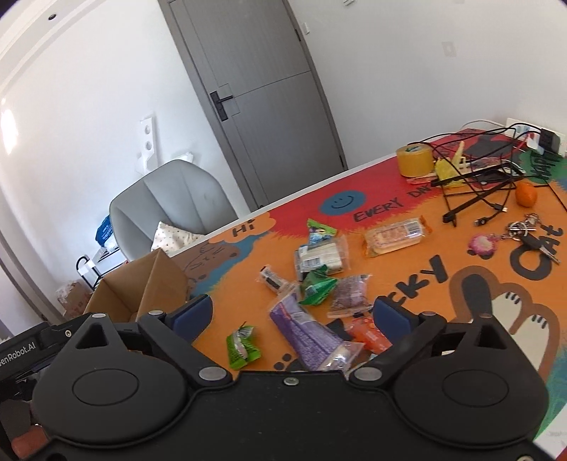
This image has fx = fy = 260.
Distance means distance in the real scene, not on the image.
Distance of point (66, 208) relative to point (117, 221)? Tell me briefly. About 1.597 m apart.
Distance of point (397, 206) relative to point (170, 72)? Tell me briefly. About 1.846 m apart.
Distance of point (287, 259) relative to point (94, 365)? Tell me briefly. About 0.386 m apart.
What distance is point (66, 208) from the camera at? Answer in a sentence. I'd say 1.684 m.
